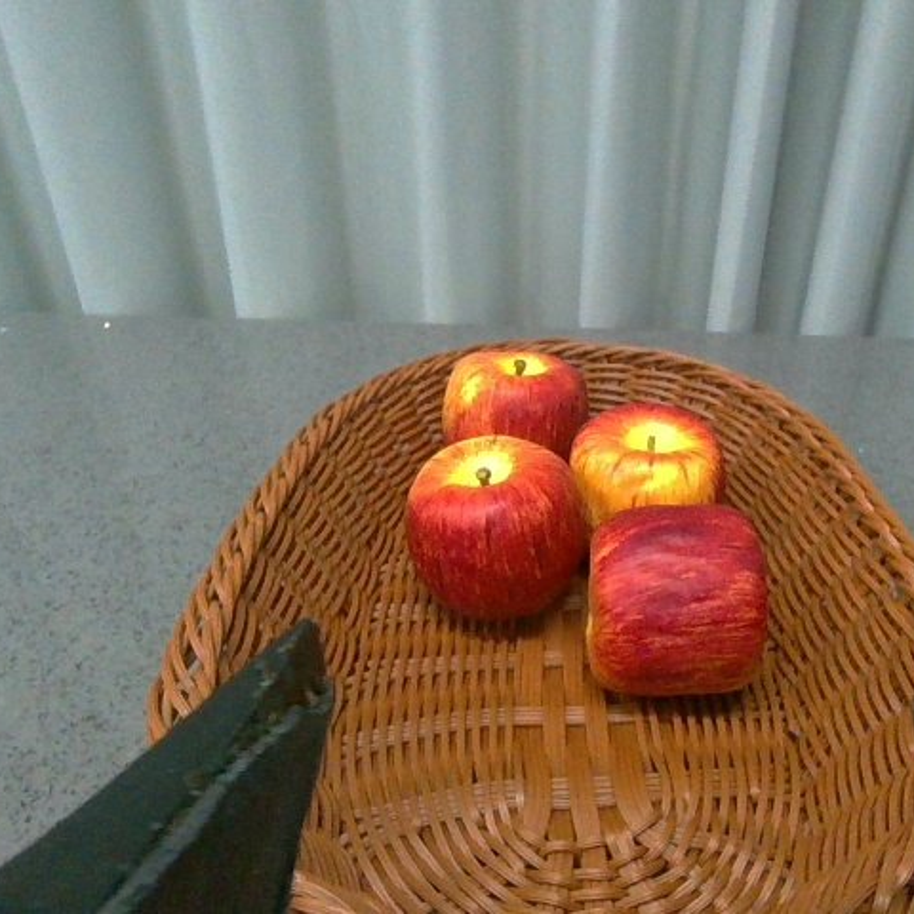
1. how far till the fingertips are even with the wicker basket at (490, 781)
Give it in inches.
3.4
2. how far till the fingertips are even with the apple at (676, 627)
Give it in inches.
4.3
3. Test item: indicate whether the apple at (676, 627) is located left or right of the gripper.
right
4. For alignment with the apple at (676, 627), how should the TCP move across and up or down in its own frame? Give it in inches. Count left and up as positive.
(-1.4, -3.8)
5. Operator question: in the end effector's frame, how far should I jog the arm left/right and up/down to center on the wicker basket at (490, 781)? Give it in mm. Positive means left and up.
(+24, -143)
